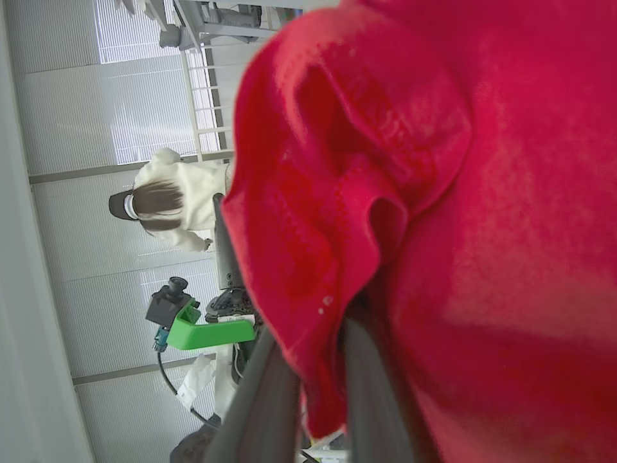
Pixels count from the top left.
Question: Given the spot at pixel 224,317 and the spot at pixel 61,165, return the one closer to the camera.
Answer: The spot at pixel 224,317

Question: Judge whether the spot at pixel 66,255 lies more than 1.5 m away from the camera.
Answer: Yes

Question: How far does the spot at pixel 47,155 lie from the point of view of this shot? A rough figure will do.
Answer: 2.2 m

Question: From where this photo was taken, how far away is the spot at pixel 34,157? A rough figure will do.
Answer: 2.2 m

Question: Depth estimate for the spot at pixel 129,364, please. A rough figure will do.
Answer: 2.5 m

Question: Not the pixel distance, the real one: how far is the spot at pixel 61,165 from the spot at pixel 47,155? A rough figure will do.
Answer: 0.1 m

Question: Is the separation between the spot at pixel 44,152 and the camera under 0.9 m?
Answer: No

